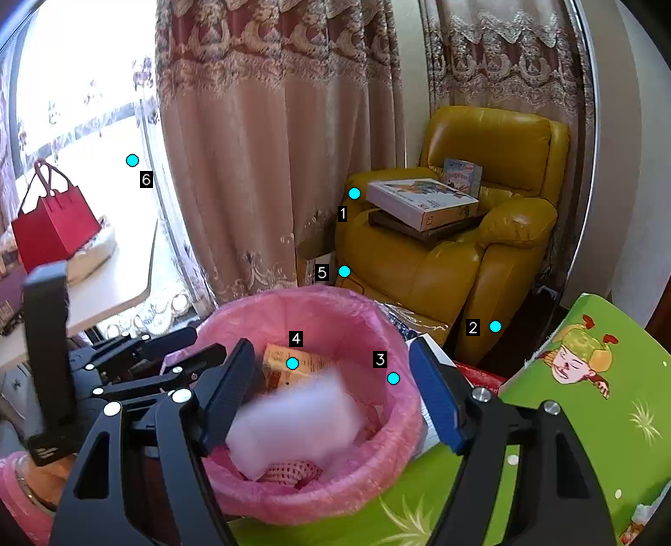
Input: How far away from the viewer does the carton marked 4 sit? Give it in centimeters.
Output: The depth is 30.9 centimeters.
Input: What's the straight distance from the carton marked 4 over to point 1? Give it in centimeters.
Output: Roughly 94.9 centimeters in a straight line.
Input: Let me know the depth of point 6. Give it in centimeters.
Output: Point 6 sits about 81.4 centimeters away.
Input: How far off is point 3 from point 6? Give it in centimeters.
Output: Close to 124.3 centimeters.
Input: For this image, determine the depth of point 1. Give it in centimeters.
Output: The depth is 112.8 centimeters.
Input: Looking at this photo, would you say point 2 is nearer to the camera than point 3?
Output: no
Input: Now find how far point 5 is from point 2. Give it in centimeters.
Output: Straight line: 68.0 centimeters.
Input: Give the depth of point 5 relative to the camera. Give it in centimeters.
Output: I'd say 119.4 centimeters.
